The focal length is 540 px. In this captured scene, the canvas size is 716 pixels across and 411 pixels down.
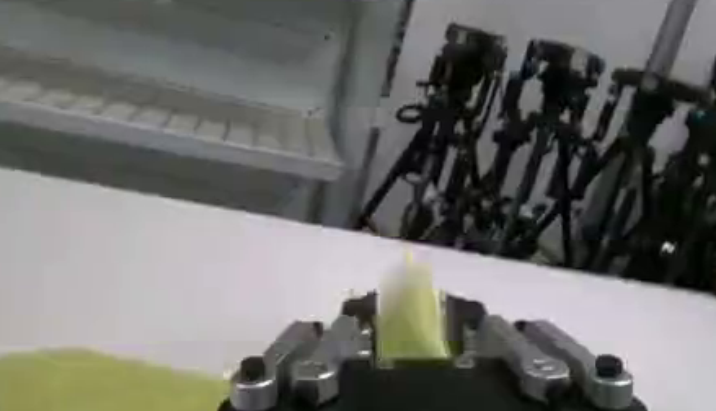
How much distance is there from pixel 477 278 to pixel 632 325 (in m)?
0.18

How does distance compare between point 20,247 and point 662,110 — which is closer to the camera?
point 20,247

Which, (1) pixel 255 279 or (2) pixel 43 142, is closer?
(1) pixel 255 279

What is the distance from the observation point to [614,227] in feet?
4.41

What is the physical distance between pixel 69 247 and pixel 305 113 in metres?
0.99

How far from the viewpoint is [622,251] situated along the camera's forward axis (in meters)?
1.36

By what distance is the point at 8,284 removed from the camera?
390 mm

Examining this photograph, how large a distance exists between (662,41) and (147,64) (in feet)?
5.23

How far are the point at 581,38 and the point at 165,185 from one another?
1.33 metres

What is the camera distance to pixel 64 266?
427mm

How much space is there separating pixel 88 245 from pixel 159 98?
2.618 feet

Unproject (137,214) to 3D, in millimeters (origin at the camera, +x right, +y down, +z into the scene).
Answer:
(-215, 8, 538)

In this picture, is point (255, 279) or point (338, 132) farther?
point (338, 132)

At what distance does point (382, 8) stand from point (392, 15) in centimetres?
10.3

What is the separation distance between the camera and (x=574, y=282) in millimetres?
650

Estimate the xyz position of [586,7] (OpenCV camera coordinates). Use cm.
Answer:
(72.2, -62.6, 163.4)

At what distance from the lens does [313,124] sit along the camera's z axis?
1333mm

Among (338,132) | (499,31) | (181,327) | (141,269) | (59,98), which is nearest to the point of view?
(181,327)

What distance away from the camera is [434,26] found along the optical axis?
1.55 m

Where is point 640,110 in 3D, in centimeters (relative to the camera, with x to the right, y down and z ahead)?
(73.4, -24.8, 135.1)

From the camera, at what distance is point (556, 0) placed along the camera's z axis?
5.274 feet

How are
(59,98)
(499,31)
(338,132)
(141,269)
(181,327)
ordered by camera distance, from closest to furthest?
(181,327)
(141,269)
(59,98)
(338,132)
(499,31)

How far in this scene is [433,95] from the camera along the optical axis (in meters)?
1.28
